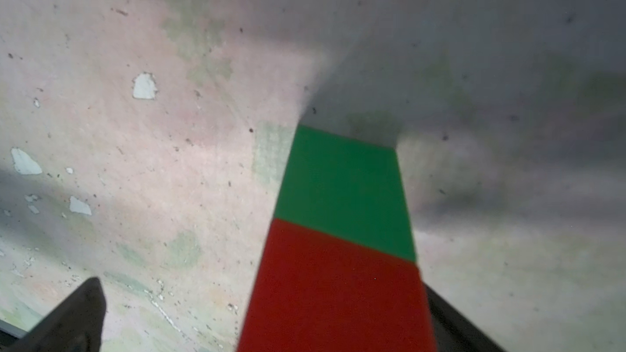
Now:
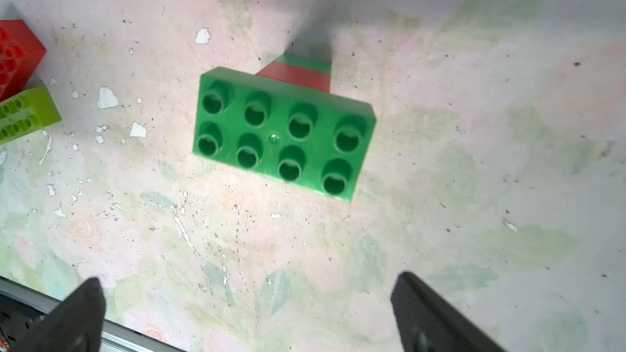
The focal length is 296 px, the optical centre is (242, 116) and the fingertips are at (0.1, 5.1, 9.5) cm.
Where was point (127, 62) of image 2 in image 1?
[36, 118]
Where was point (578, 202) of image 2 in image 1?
out of view
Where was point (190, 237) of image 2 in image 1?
[176, 322]
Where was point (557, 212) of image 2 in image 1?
out of view
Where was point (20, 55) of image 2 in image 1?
out of view
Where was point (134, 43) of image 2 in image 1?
[38, 91]
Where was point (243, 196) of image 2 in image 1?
[241, 298]
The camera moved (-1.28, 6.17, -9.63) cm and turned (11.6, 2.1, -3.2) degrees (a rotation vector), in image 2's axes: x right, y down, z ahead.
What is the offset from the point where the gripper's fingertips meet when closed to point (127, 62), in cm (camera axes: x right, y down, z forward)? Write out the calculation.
In image 1: (36, 118)
Lens distortion: small
Corrected for the turn = (36, 118) rotated by (-11.6, -2.1, 3.2) degrees = (14, 167)
Parallax in x = 14 − 127 = -113 px
Pixels from centre = 14 − 242 = -228 px
Depth = (focal length × move right − pixels from centre × move ahead) / parallax = (296 × (-1.28) − (-228) × (-9.63)) / (-113) = (-378.88 − 2195.64) / (-113) = -2574.52 / (-113) = 22.8 cm
Right of the camera ≈ -8.9 cm
Down from the camera ≈ -3.9 cm
From the fingertips = (right, down, depth) − fingertips = (-8.9, -3.9, 22.8) − (0.1, 5.1, 9.5) = (-9.0, -9.0, 13.3) cm
Would the fingertips close on that exact spot? no
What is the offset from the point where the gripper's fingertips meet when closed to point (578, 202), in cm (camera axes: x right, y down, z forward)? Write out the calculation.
In image 1: out of view, so can't triangulate
Depth by eye ≈ 16.9 cm
Right of the camera ≈ 19.2 cm
Down from the camera ≈ 4.5 cm
From the fingertips = (right, down, depth) − fingertips = (19.2, 4.5, 16.9) − (0.1, 5.1, 9.5) = (19.1, -0.6, 7.4) cm
Would the fingertips close on that exact spot? no
